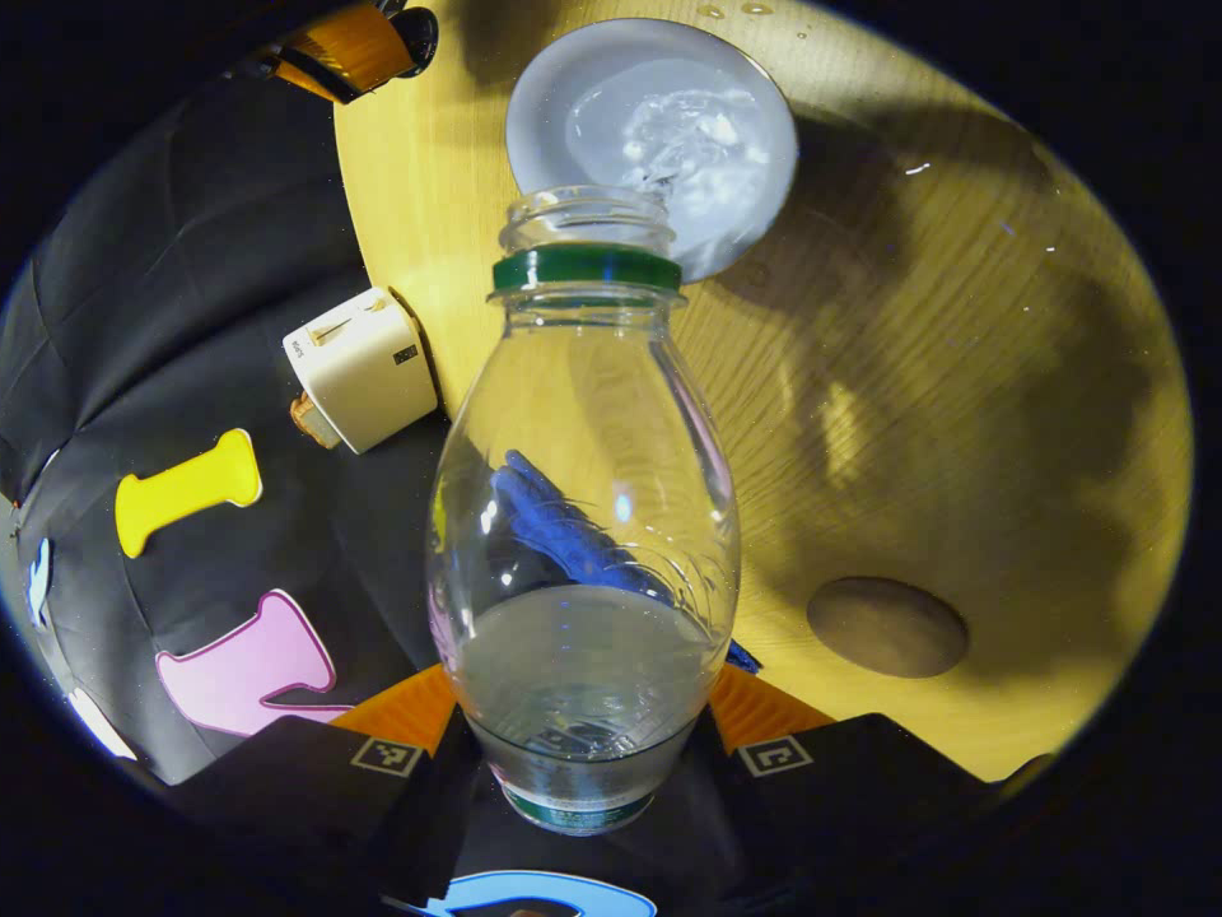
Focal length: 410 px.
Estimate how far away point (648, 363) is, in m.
0.069
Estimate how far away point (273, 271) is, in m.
0.424
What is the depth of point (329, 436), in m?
0.464
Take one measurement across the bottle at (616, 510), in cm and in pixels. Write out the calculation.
Actual span ≈ 5.9 cm
Edges: (432, 510), (735, 510)
Span in pixels = 735 - 432 = 303 px
